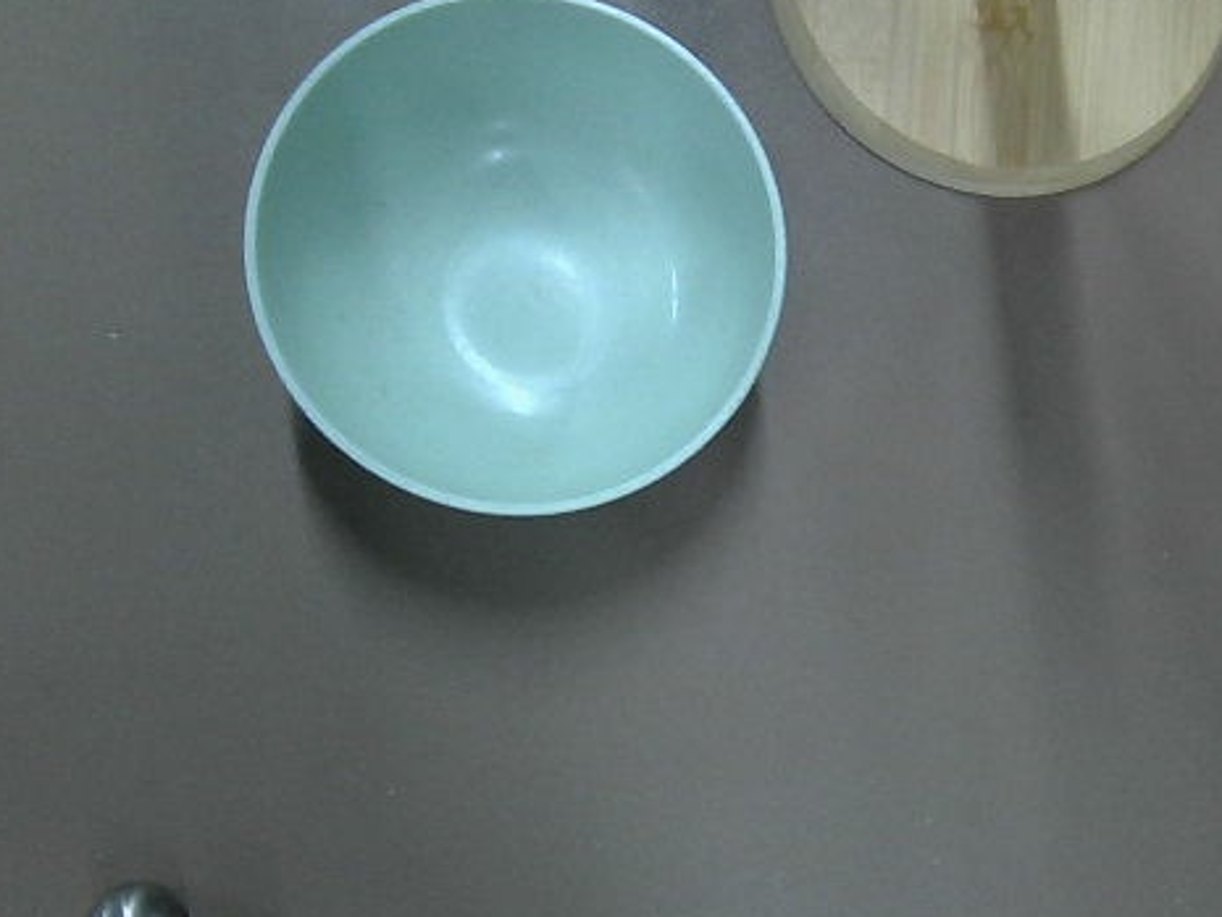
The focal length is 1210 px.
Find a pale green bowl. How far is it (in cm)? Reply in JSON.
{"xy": [513, 245], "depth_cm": 35.0}
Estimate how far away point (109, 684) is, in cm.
34.3
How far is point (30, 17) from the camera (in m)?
0.347
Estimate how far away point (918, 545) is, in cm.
36.9
